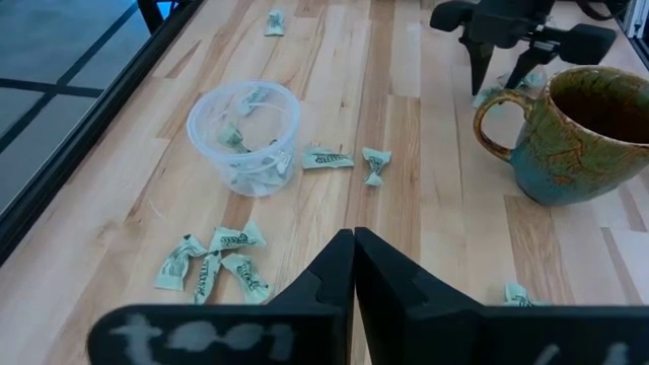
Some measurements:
Question: Putting the cup and the glazed mug in a lunchbox without changing their sideways order in the image, on which side does the cup end up: left or right?
[A] right
[B] left
Answer: B

Question: Which of the gripper's sides, left or right, faces away from the glazed mug from the wrist camera's view?
[A] right
[B] left
Answer: B

Question: From the camera's view, to which side is the cup displaced from the gripper, right or left?
[A] right
[B] left
Answer: B

